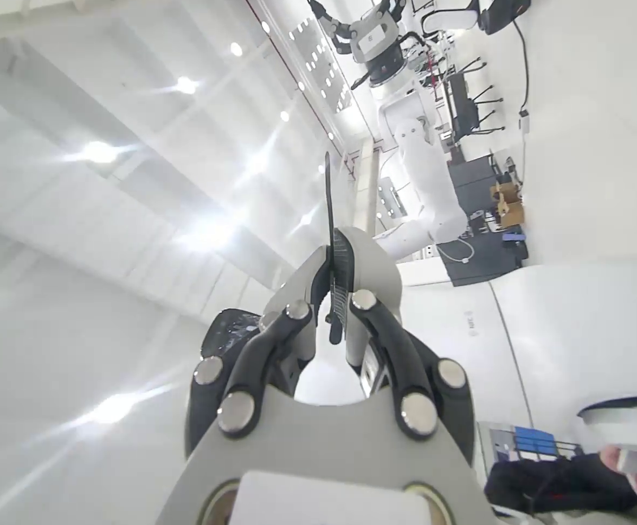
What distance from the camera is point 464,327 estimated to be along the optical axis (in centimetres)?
35.5

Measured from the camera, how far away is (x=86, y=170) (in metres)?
4.12

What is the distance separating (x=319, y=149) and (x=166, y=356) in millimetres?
5903

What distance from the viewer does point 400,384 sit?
65mm

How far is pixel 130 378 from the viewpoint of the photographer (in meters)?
4.26

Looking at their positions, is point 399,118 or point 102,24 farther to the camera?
point 102,24

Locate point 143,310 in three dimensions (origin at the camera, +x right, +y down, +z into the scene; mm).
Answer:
(-2995, 806, 4456)

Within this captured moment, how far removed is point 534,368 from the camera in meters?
0.30

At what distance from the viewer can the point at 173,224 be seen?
4838mm

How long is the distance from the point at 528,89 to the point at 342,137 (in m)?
5.70

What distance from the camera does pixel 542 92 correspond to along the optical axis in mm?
1926

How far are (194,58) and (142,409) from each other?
6614 mm

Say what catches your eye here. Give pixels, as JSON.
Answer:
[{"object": "zip tie", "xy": [329, 201]}]

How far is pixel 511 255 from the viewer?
426.4cm

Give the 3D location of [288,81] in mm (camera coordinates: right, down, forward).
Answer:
(-795, -4954, 6184)

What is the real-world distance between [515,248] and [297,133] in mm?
5602

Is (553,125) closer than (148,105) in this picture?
Yes

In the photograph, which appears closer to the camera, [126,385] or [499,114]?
[499,114]
